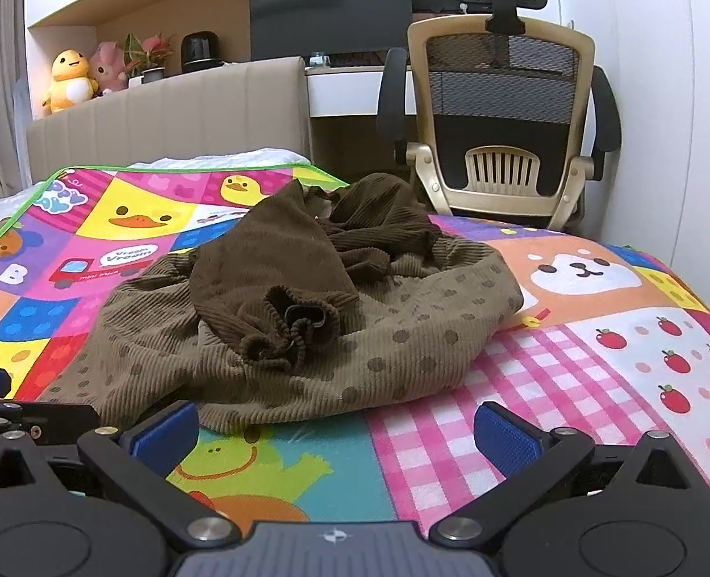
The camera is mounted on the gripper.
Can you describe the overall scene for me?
A crumpled brown garment with a ribbed texture and a spotted section lies on a bright, cartoon-patterned cover in what looks like a bedroom. Behind it are a padded headboard, a desk with a dark screen, a chair and a shelf with soft toys. The two jaws of a gripper with blue pads show at the bottom of the view.
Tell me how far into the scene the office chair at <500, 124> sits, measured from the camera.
Approx. 980 millimetres
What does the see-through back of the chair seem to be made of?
It seems to be made of black mesh.
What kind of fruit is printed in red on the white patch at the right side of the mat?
Strawberries or apples
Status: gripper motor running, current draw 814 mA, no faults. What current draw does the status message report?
The reported current draw is 814 mA.
